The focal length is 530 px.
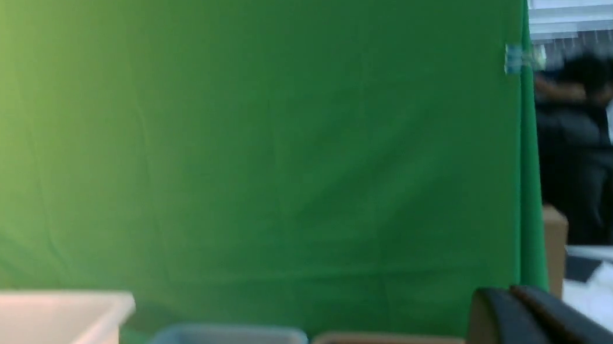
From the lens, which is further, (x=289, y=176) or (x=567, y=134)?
(x=567, y=134)

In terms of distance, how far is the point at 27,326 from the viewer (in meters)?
0.80

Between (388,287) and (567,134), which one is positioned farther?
(567,134)

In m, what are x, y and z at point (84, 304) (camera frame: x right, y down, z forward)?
(-0.329, 0.198, 0.786)

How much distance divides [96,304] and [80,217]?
132 millimetres

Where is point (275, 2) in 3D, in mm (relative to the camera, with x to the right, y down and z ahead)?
(-38, -210, 660)

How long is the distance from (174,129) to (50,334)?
0.38 metres

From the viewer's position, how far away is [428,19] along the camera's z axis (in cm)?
63.0

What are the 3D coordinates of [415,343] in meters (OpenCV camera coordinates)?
(0.152, 0.238, 0.726)

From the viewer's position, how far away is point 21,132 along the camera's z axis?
0.77m

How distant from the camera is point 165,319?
2.672 ft

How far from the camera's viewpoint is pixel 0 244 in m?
0.83

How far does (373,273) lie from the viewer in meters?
0.73

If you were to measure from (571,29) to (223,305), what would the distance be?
3.77m

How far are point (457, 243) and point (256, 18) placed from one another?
15.30 inches

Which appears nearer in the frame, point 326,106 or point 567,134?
point 326,106

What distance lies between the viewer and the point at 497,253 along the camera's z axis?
68.3cm

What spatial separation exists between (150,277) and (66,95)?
0.946 ft

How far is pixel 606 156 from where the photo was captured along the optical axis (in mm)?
1522

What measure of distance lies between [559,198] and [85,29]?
1389mm

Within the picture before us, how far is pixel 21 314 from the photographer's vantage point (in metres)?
0.80
